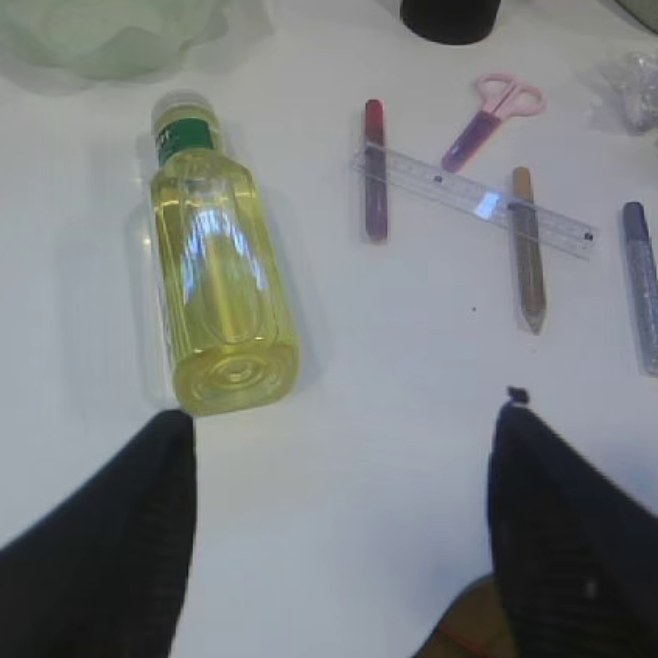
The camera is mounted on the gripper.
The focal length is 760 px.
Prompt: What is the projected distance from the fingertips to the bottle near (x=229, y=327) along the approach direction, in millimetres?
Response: 225 mm

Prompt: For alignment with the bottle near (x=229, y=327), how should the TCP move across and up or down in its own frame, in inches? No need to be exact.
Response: Left 2 in, down 3 in

